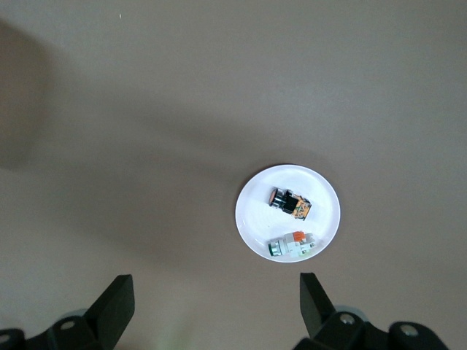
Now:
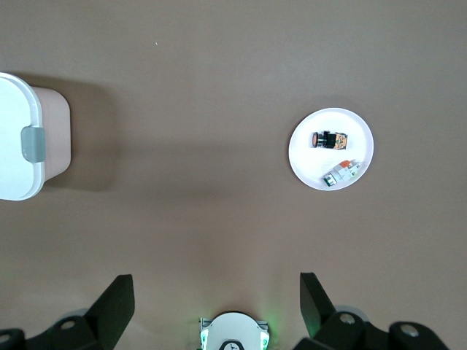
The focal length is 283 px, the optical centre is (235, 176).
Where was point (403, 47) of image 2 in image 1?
[409, 125]
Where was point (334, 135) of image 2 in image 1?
[296, 201]
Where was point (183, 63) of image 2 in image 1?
[146, 51]
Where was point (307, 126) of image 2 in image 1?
[270, 178]
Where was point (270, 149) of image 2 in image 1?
[218, 189]
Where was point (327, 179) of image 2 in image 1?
[273, 246]
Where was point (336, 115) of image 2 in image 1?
[306, 177]
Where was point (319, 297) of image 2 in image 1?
on the gripper
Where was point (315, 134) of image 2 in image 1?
[275, 190]
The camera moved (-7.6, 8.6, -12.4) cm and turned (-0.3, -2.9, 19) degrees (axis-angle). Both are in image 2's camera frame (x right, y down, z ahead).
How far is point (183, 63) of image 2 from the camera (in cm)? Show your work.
Match in image 1: (146, 51)
Lens distortion: small
Without the rotation = (146, 51) rotated by (0.3, 2.9, -19) degrees = (126, 84)
Shift in x = 126 - 183 = -57 px
Pixels from centre = 126 - 235 = -109 px
Depth = (focal length * move right - pixels from centre * move ahead) / shift = (283 * (-7.6) - (-109) * (-12.4)) / (-57) = (-2150.8 - 1351.6) / (-57) = -3502.4 / (-57) = 61.4 cm
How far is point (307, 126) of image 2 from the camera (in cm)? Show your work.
Match in image 1: (270, 178)
Lens distortion: small
Without the rotation = (270, 178) rotated by (0.3, 2.9, -19) degrees = (283, 163)
Shift in y = 163 - 126 = 37 px
Pixels from centre = 163 - 176 = -13 px
Depth = (focal length * move down - pixels from centre * move ahead) / shift = (283 * 8.6 - (-13) * (-12.4)) / 37 = (2433.8 - 161.2) / 37 = 2272.6 / 37 = 61.4 cm
